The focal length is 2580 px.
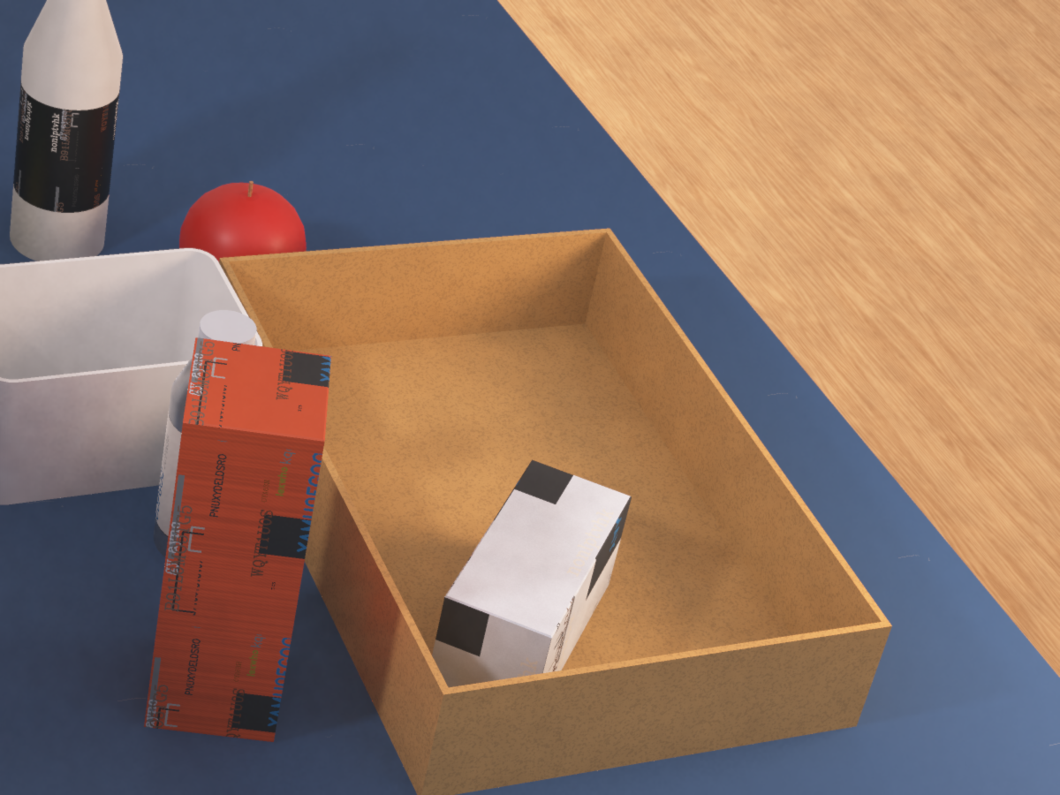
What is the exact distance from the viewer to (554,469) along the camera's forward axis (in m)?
1.45

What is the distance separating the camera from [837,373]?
9.229ft

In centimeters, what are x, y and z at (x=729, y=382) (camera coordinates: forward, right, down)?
(166.7, 12.9, -0.9)

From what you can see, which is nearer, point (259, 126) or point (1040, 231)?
point (259, 126)

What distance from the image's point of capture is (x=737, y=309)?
1737 millimetres

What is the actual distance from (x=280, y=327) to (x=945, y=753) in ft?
1.58

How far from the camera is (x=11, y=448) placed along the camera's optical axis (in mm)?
1421

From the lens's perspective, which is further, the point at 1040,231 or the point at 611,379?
the point at 1040,231

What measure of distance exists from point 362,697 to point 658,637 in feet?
0.59

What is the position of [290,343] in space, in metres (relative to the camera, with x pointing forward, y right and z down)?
(1.599, -0.149, -0.034)

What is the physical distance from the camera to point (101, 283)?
4.958 feet

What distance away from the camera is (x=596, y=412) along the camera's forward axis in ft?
5.28

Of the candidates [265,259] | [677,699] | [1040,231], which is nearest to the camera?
[677,699]

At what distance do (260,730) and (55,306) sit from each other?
1.047 feet

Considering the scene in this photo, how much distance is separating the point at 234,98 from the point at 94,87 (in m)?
0.28

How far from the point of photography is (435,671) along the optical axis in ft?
4.23

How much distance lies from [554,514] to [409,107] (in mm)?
543

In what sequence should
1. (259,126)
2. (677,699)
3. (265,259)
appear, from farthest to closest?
1. (259,126)
2. (265,259)
3. (677,699)

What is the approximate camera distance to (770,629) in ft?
4.83

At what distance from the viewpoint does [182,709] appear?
1318mm

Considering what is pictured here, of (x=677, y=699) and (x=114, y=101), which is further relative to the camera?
(x=114, y=101)

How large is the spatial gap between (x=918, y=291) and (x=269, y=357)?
1813mm

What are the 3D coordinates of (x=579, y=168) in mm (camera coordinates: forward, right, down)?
(1846, 36, -164)
